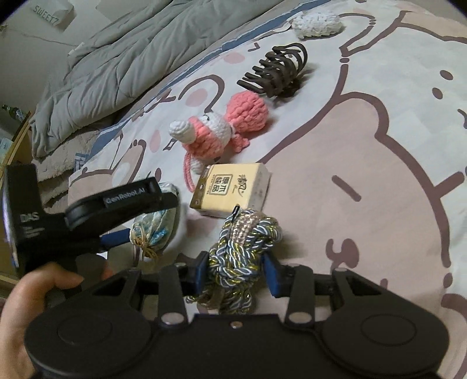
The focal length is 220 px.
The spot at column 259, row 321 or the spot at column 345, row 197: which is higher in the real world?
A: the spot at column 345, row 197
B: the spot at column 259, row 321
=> B
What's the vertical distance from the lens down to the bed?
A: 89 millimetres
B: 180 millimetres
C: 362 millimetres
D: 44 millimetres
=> B
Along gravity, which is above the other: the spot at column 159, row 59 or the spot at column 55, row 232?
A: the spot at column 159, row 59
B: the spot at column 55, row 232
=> B
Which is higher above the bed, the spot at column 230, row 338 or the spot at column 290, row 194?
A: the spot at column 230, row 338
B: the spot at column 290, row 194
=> A
